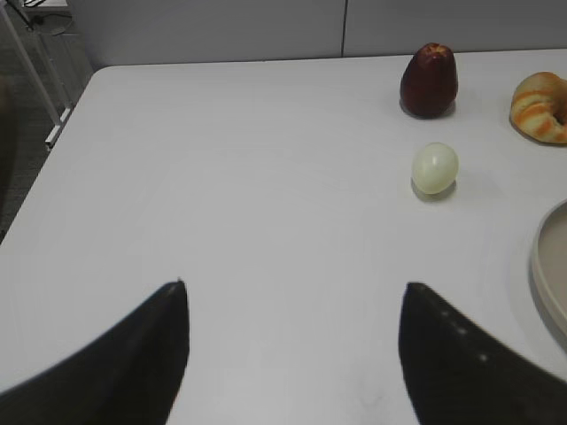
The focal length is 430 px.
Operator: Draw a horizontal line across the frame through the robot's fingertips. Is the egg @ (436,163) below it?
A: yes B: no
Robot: B
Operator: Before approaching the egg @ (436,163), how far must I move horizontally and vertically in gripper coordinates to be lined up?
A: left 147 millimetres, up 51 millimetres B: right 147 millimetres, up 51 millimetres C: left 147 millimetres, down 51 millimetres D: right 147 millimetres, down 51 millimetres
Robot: D
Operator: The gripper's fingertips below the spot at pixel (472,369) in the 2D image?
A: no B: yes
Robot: A
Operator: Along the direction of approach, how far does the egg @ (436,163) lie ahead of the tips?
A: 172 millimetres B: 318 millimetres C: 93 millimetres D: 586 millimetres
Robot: B
